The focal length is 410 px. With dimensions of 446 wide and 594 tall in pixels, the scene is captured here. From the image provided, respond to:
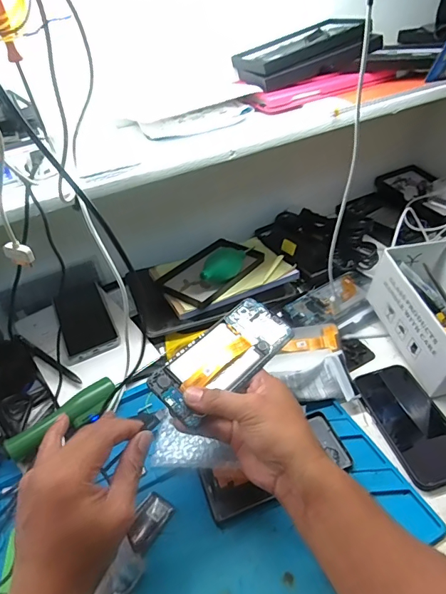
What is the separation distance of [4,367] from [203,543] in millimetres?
344

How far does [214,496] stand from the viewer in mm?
439

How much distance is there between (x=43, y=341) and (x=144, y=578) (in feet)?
1.201

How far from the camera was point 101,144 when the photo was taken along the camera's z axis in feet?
1.727

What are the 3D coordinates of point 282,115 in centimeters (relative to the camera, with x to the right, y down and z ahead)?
(8.0, -24.4, 54.8)

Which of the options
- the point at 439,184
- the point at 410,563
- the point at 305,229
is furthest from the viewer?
the point at 439,184

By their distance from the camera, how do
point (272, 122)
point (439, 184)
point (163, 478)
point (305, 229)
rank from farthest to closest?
point (439, 184) > point (305, 229) > point (272, 122) > point (163, 478)

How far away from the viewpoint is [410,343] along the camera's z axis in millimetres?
525

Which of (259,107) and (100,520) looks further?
(259,107)

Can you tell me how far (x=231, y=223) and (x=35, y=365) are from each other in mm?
424

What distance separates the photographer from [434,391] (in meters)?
0.493

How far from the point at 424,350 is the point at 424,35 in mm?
538

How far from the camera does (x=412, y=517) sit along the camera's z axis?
0.408 m

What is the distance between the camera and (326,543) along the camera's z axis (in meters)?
0.324

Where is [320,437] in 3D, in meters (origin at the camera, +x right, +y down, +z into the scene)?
(0.115, 0.165, 0.479)

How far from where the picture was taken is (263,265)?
0.706 m

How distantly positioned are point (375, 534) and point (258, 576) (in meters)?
0.133

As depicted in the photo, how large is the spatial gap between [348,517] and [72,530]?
210 mm

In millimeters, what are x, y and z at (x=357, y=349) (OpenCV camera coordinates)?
(190, 74, 580)

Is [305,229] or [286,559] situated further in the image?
[305,229]

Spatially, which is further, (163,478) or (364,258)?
(364,258)

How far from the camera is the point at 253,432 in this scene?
35.0cm

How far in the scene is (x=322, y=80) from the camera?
577 millimetres
